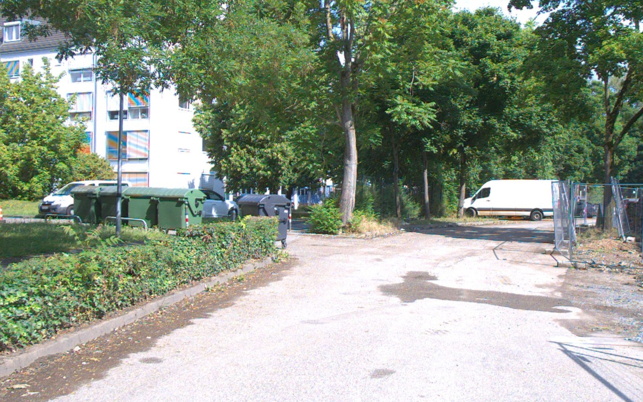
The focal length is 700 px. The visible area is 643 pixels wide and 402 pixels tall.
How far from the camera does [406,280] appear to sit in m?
14.3

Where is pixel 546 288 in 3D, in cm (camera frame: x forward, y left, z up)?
(1341, -435, -162)

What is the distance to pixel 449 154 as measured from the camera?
1498 inches

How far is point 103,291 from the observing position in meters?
7.62

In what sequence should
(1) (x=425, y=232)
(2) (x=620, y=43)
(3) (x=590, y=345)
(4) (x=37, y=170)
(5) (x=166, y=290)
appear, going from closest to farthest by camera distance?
(3) (x=590, y=345)
(5) (x=166, y=290)
(2) (x=620, y=43)
(1) (x=425, y=232)
(4) (x=37, y=170)

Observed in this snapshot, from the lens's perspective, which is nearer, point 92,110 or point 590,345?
point 590,345

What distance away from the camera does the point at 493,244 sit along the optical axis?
82.1 ft

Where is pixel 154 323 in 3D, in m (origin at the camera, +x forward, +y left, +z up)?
(8.44, 1.97, -1.38)

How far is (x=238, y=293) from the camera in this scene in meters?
11.3

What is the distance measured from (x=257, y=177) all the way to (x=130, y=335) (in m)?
32.2

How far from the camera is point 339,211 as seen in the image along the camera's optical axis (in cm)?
2520

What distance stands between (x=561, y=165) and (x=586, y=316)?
2421 inches

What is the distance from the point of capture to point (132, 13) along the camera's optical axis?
7.74 metres

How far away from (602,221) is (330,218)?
9595mm

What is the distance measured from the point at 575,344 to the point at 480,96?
27.2 meters

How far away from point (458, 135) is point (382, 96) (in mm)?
8950

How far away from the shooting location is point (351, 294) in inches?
465

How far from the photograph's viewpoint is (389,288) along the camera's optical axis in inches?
498

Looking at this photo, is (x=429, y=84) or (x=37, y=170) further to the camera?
(x=37, y=170)

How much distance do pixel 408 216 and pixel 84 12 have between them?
2911cm

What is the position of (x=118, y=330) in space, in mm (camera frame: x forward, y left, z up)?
(7679, 2182, -1327)

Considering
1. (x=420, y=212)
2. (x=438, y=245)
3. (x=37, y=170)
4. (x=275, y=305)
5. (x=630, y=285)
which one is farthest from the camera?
(x=37, y=170)

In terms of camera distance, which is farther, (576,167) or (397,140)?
(576,167)
